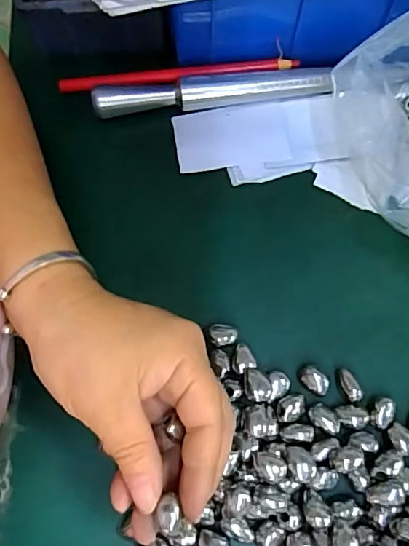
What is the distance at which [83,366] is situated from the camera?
0.211 meters

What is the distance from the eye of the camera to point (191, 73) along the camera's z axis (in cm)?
34.1

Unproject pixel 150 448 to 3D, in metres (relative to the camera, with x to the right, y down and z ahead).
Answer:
(-0.024, 0.079, 0.218)

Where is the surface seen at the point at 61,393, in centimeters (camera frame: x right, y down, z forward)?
(-6.3, 5.3, 21.4)

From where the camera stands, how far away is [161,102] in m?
0.344

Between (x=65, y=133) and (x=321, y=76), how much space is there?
0.599ft

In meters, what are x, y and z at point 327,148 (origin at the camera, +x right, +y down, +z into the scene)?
(0.083, -0.084, 0.334)

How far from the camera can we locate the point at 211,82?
33.8 cm

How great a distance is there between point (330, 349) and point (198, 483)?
12.9 cm

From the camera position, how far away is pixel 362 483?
0.275 metres

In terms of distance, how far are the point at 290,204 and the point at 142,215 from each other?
10.2 cm

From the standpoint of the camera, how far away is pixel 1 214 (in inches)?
9.41

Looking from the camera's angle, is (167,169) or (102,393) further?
(167,169)

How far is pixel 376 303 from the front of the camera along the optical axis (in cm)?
31.5

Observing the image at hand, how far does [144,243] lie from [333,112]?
6.22 inches

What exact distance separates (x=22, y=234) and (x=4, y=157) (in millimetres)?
47

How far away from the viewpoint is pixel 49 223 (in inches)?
9.79

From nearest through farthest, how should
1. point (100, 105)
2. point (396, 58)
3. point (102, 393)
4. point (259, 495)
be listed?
point (102, 393) → point (259, 495) → point (396, 58) → point (100, 105)

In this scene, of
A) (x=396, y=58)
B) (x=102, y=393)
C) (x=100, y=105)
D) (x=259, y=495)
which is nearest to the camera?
(x=102, y=393)

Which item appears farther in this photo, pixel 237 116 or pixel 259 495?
pixel 237 116

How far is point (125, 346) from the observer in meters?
0.212

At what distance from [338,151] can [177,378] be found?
0.200 m
